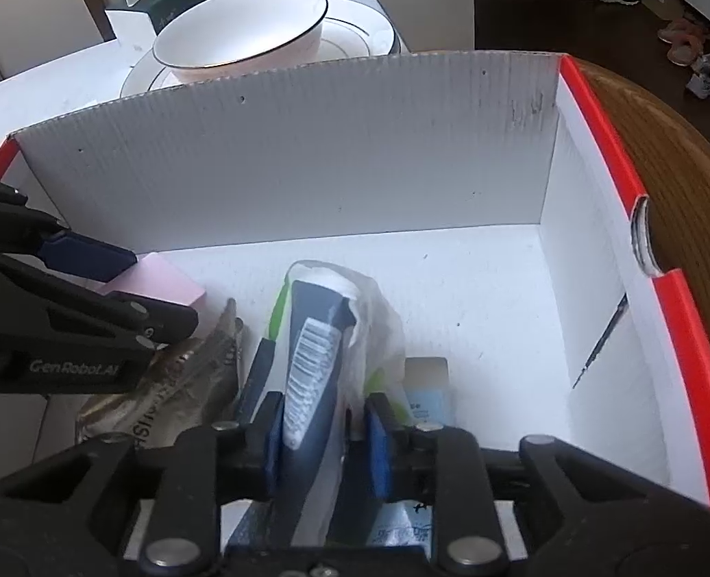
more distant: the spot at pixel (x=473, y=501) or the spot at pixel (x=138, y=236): The spot at pixel (x=138, y=236).
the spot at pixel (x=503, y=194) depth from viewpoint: 25.8 centimetres.
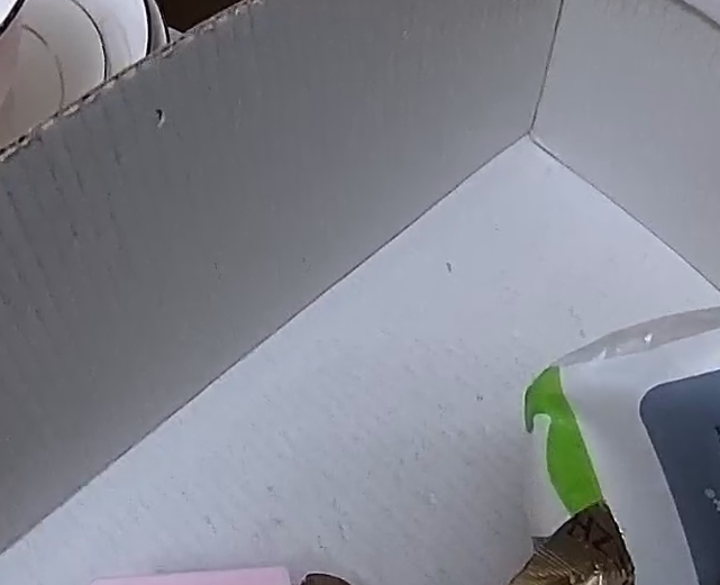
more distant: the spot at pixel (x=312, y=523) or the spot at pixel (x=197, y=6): The spot at pixel (x=197, y=6).
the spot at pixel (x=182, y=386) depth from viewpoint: 21.4 centimetres.
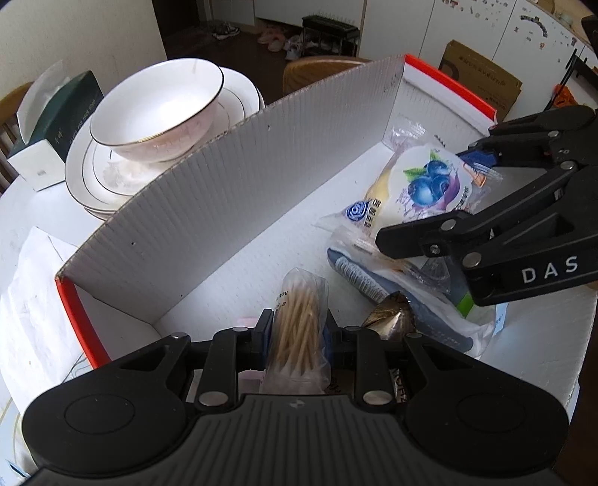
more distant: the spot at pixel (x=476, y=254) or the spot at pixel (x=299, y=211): The spot at pixel (x=299, y=211).
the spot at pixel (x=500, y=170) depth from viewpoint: 14.1 centimetres.
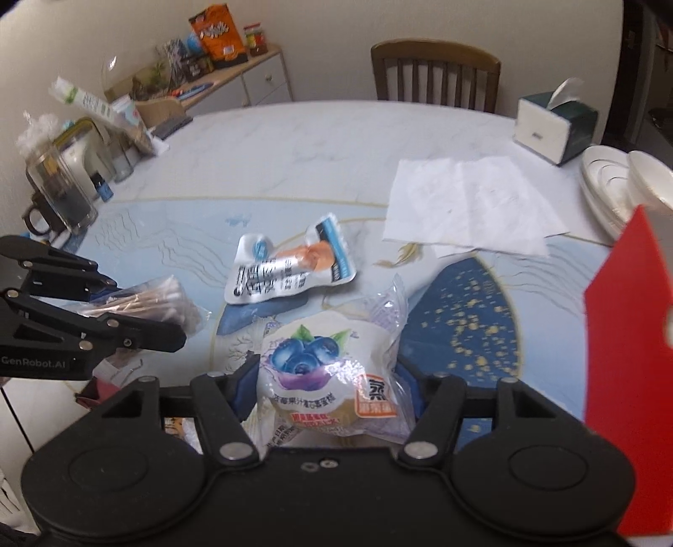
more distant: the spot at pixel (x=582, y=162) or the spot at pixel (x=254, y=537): The spot at pixel (x=582, y=162).
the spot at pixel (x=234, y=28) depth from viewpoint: 76.4 centimetres.
